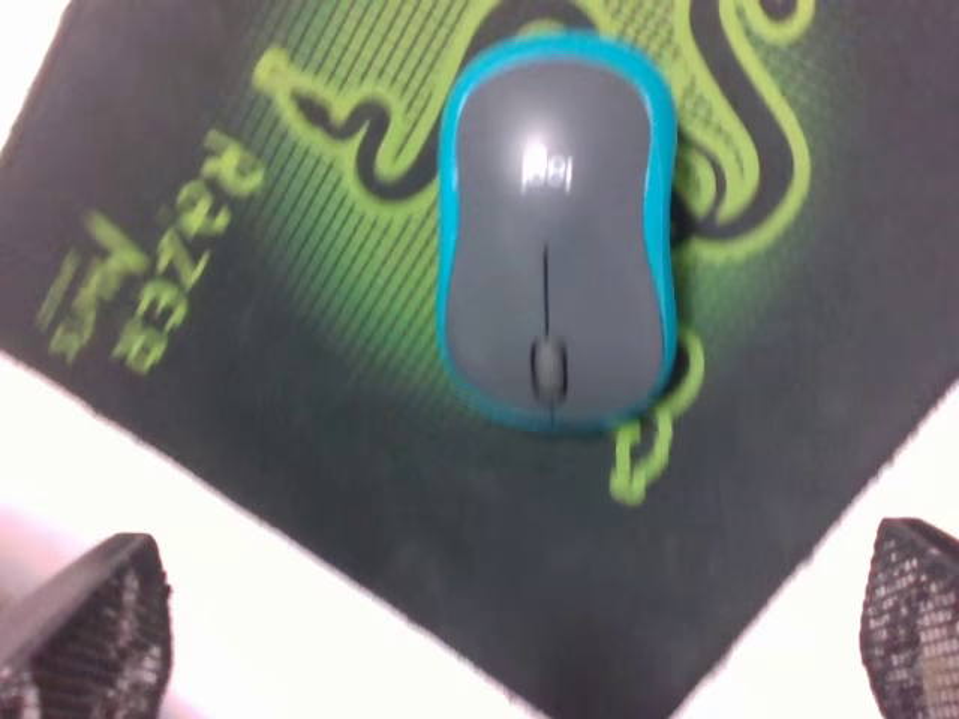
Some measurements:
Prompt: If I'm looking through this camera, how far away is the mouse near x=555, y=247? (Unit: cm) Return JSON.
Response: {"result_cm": 21.0}

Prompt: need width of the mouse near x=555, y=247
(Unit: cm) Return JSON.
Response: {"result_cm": 5.4}

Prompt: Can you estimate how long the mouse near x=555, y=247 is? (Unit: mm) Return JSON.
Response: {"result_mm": 95}

